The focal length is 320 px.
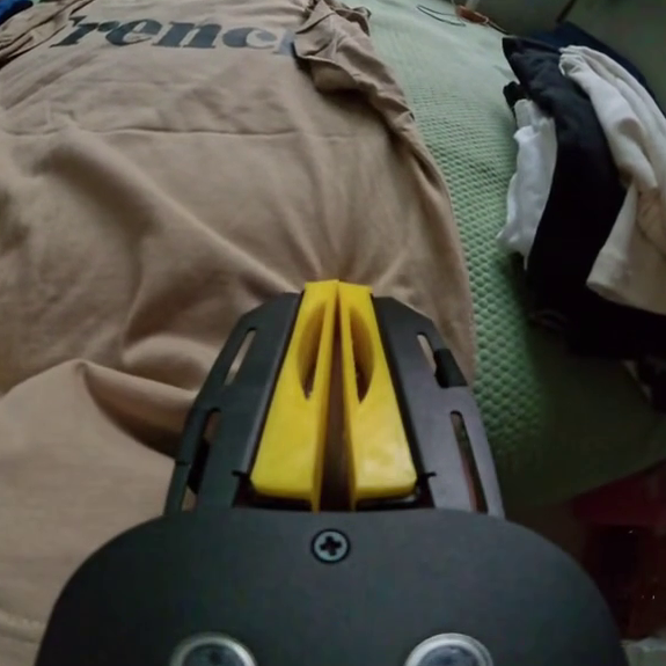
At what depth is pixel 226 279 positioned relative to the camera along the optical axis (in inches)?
5.59

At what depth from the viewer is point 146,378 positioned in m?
0.12

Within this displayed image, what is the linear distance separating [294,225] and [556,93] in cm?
21.6

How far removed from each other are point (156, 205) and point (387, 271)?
0.413 feet

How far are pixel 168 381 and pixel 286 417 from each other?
0.08m

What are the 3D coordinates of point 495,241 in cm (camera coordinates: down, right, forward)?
(-6.2, 11.2, 20.1)

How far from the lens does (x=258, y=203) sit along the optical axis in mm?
170

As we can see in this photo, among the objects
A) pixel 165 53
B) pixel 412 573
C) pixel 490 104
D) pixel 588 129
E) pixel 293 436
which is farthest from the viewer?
pixel 490 104

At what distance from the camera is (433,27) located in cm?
44.8

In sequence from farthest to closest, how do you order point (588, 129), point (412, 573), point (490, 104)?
point (490, 104) > point (588, 129) > point (412, 573)

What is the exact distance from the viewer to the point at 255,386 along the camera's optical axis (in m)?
0.08

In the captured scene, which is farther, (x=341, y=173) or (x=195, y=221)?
(x=341, y=173)

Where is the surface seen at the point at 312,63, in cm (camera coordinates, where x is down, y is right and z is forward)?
(-24.8, -2.1, 23.6)

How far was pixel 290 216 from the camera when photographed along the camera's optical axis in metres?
0.17

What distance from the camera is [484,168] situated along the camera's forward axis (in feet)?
0.77

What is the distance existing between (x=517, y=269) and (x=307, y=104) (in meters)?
0.20

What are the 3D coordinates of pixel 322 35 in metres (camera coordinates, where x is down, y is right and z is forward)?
(-0.306, -0.014, 0.248)

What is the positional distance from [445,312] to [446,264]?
1.25 inches

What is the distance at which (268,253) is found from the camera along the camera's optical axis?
0.16 m

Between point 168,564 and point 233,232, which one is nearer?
point 168,564

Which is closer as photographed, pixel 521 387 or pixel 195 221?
pixel 195 221

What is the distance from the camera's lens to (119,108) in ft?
0.57

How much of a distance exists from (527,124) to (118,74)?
359 millimetres
